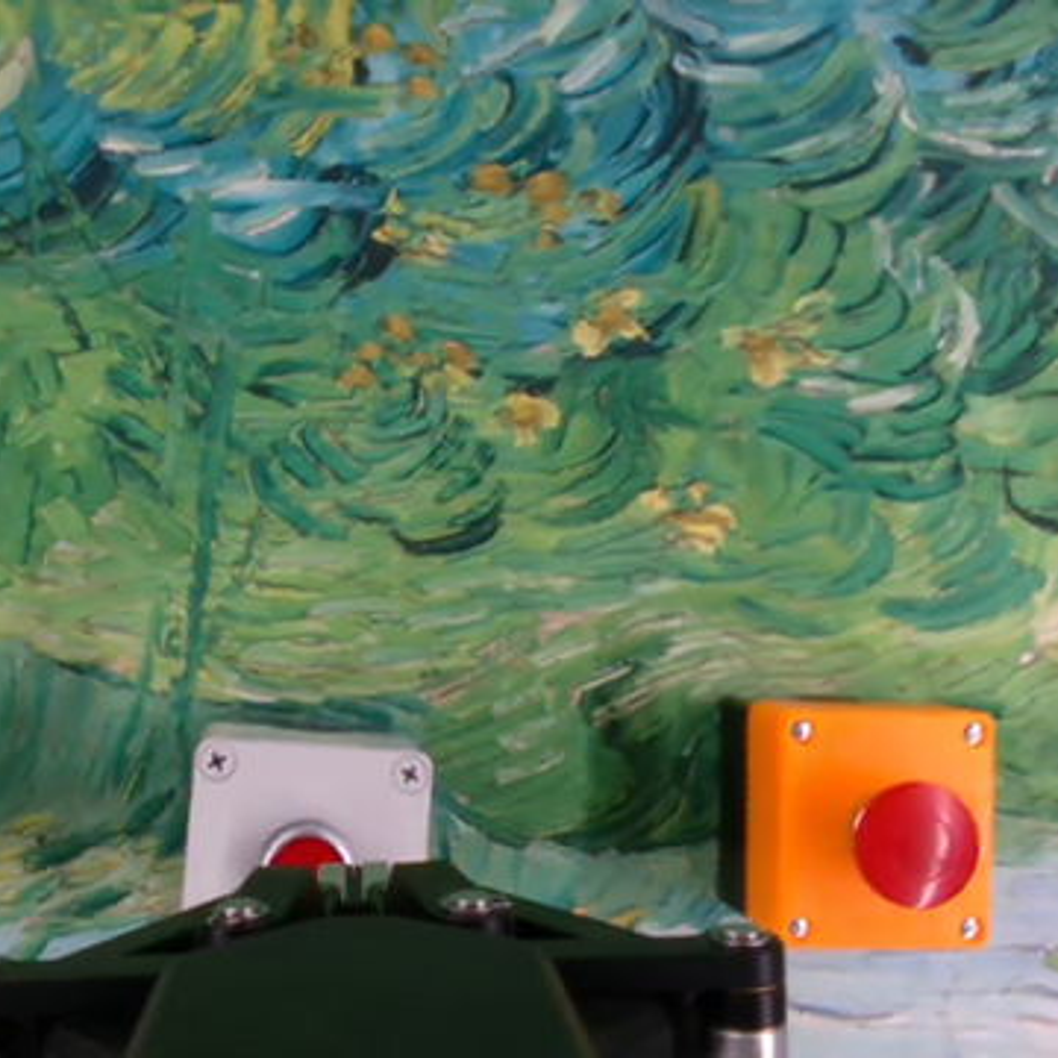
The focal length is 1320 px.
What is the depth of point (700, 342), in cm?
50.3
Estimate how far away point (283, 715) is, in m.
0.49
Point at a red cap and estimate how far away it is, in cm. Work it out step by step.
Position in the image: (918, 836)
Endpoints: (916, 783), (916, 909)
Apparent size = 909 − 783 = 126 px
True size ≈ 3.9 cm
Distance from the camera = focal length × true size ÷ apparent size = 1320 × 3.9 ÷ 126 = 40.9 cm
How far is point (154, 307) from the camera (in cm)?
48.8
